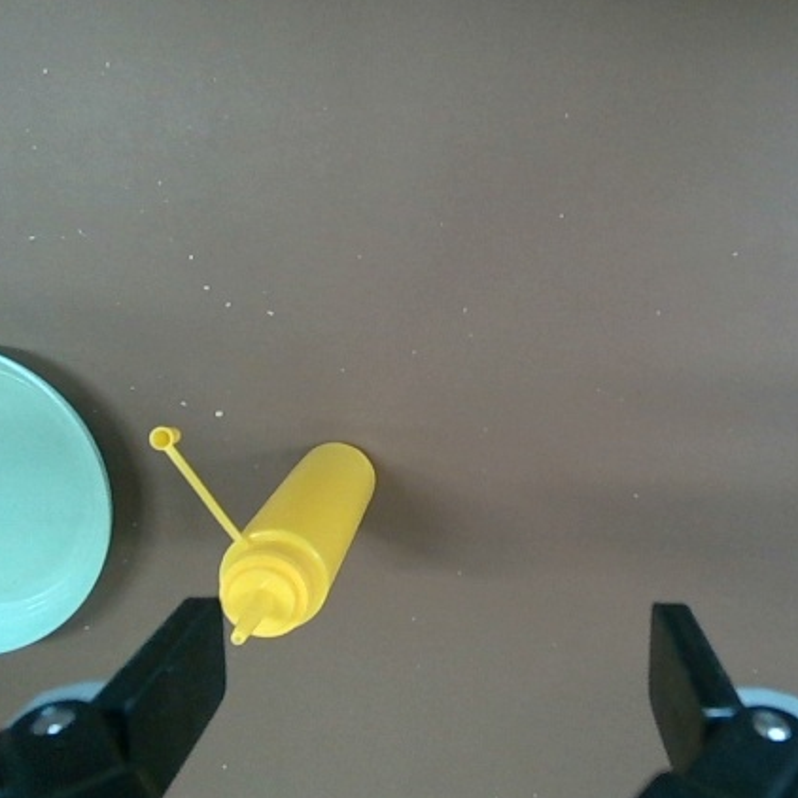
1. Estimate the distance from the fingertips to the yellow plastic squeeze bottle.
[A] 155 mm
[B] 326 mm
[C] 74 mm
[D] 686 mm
A
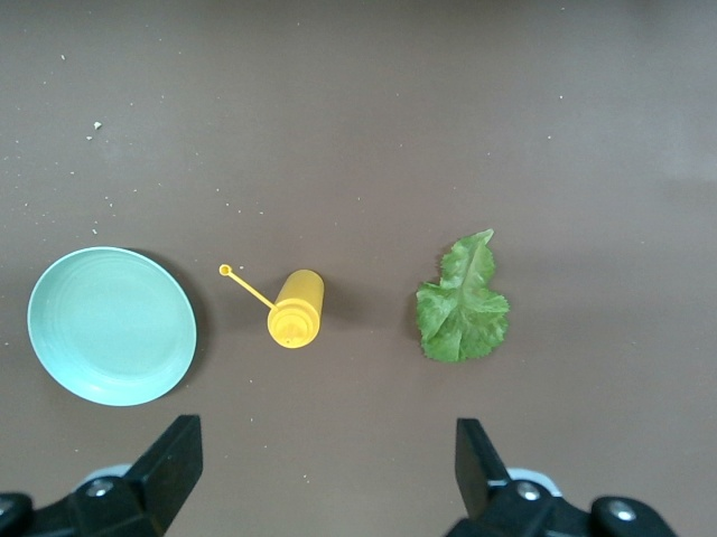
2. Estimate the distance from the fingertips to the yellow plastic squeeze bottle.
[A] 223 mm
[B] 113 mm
A
